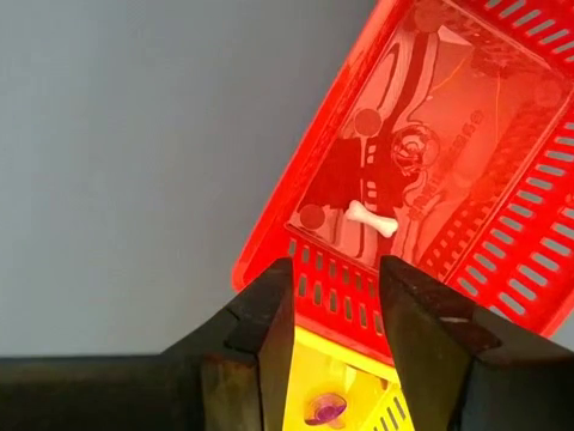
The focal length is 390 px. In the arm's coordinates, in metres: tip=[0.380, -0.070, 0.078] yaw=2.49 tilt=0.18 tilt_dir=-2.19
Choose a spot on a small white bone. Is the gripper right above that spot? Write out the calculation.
Small white bone: pixel (359, 214)
Going straight down, the gripper lands at: (320, 225)
Error right in the image ≈ 0.019 m
Error up in the image ≈ 0.005 m
Image right, in the arm's axes = (cos(yaw), sin(yaw)) = (cos(2.49), sin(2.49)) = (-0.795, 0.606)
Image up, in the arm's axes = (-sin(yaw), cos(yaw)) = (-0.606, -0.795)
Move = error right × image right + error up × image up = 0.019 × (-0.795, 0.606) + 0.005 × (-0.606, -0.795) = (-0.018, 0.008) m
New position = tip + move = (0.380, -0.070) + (-0.018, 0.008) = (0.362, -0.062) m
Length of the move = √((-0.018)² + 0.008²) = 0.01970 m
Lined up (within 0.02 m)? 0.01970 < 0.02, so yes
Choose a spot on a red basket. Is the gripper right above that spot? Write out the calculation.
Red basket: pixel (494, 131)
Going straight down, the gripper lands at: (320, 225)
Error right in the image ≈ 0.079 m
Error up in the image ≈ 0.044 m
Image right, in the arm's axes = (cos(yaw), sin(yaw)) = (cos(2.49), sin(2.49)) = (-0.795, 0.606)
Image up, in the arm's axes = (-sin(yaw), cos(yaw)) = (-0.606, -0.795)
Move = error right × image right + error up × image up = 0.079 × (-0.795, 0.606) + 0.044 × (-0.606, -0.795) = (-0.089, 0.013) m
New position = tip + move = (0.380, -0.070) + (-0.089, 0.013) = (0.291, -0.057) m
Length of the move = √((-0.089)² + 0.013²) = 0.090 m
Lined up (within 0.02 m)? 0.090 ≥ 0.02, so no
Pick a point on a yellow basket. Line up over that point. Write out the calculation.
Yellow basket: pixel (331, 370)
Going straight down, the gripper lands at: (320, 225)
Error right in the image ≈ 0.007 m
Error up in the image ≈ -0.079 m
Image right, in the arm's axes = (cos(yaw), sin(yaw)) = (cos(2.49), sin(2.49)) = (-0.795, 0.606)
Image up, in the arm's axes = (-sin(yaw), cos(yaw)) = (-0.606, -0.795)
Move = error right × image right + error up × image up = 0.007 × (-0.795, 0.606) + (-0.079) × (-0.606, -0.795) = (0.042, 0.067) m
New position = tip + move = (0.380, -0.070) + (0.042, 0.067) = (0.422, -0.003) m
Length of the move = √(0.042² + 0.067²) = 0.079 m
Lined up to begin with (within 0.02 m)? 0.079 ≥ 0.02, so no
